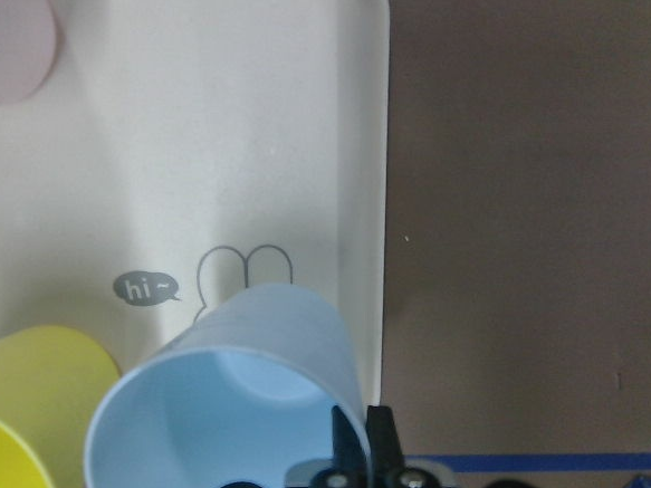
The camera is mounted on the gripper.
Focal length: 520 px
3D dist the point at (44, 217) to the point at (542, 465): 25.8 cm
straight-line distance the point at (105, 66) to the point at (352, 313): 14.2 cm
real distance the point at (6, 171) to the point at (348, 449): 18.1 cm
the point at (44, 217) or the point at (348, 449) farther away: The point at (44, 217)
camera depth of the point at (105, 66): 20.4 cm
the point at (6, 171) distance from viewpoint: 21.4 cm
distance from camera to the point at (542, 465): 25.3 cm
